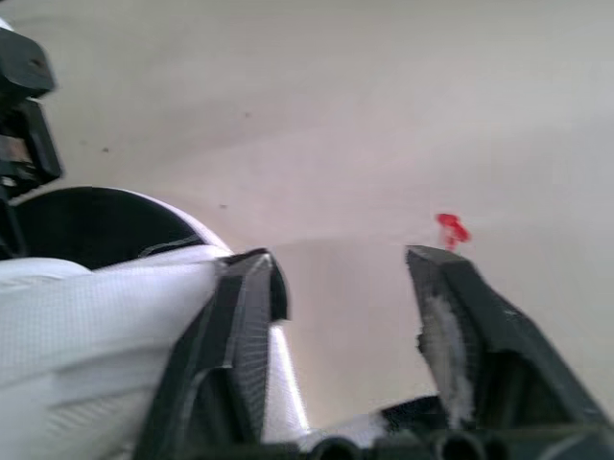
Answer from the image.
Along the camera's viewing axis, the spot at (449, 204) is 0.128 m out.
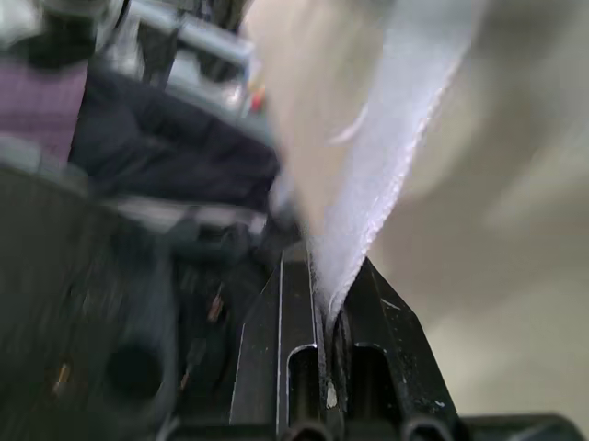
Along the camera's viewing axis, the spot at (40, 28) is 0.256 m out.
